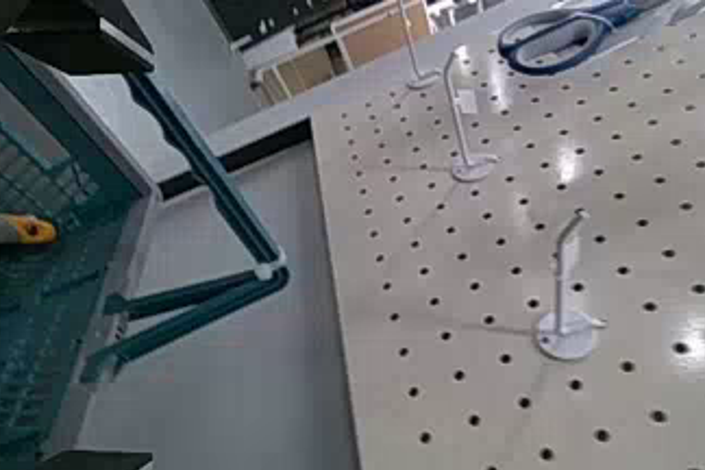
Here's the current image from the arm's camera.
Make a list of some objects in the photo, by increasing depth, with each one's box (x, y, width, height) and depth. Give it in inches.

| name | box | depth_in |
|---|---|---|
| white pegboard hook | [535, 209, 72, 152] | 10.7 |
| blue handled scissors | [498, 0, 161, 76] | 12.2 |
| white pegboard hook | [444, 48, 56, 133] | 15.5 |
| white pegboard hook | [398, 0, 44, 89] | 20.2 |

